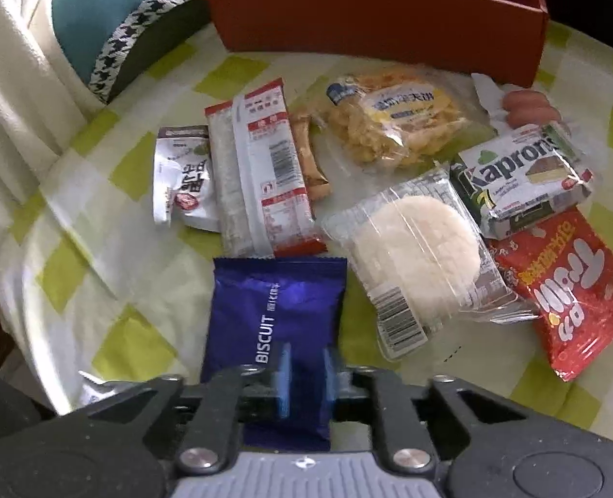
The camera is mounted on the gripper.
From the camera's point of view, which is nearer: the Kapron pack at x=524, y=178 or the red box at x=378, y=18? The Kapron pack.
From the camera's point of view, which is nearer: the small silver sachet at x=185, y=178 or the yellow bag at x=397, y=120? The yellow bag.
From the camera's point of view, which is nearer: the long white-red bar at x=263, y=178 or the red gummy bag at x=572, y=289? The red gummy bag.
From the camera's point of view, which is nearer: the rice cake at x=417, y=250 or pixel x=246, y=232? The rice cake at x=417, y=250.
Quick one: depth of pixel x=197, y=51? ~0.33 m.
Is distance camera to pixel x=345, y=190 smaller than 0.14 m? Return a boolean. False
